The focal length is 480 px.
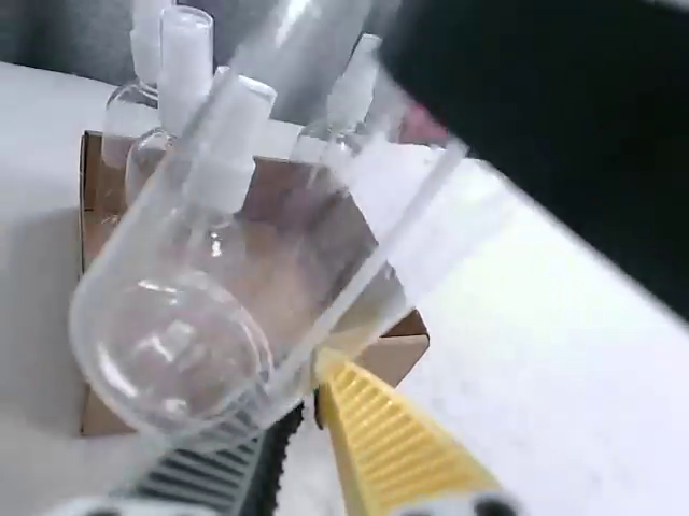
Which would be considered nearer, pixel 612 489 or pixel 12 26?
pixel 612 489

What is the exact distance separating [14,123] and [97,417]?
0.267 m

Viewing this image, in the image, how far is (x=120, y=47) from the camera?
0.405m

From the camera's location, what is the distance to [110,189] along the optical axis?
28.4 centimetres

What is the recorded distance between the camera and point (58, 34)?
0.392 m

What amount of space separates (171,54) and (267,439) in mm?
148

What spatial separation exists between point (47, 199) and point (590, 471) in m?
0.377

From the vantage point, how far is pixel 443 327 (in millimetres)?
354

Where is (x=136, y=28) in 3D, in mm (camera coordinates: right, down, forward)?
(-88, -97, 205)

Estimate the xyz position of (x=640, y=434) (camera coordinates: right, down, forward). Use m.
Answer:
(0.208, 0.125, 0.344)

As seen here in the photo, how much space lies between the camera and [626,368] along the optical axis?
1.327 feet

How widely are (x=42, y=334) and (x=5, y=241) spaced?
0.071m

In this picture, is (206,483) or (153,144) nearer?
(206,483)

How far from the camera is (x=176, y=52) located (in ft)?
0.587

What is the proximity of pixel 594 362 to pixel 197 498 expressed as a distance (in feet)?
1.277

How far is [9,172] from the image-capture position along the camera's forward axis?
0.311 m

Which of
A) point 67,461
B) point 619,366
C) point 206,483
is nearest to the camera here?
point 206,483

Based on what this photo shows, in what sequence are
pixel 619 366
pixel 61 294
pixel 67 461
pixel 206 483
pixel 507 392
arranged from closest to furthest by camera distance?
pixel 206 483
pixel 67 461
pixel 61 294
pixel 507 392
pixel 619 366

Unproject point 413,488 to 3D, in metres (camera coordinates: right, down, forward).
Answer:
(0.012, 0.040, 0.084)

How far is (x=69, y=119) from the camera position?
1.248ft

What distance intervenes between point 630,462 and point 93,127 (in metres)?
0.458

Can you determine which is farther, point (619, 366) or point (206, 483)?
point (619, 366)

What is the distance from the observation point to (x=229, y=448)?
3.53 inches
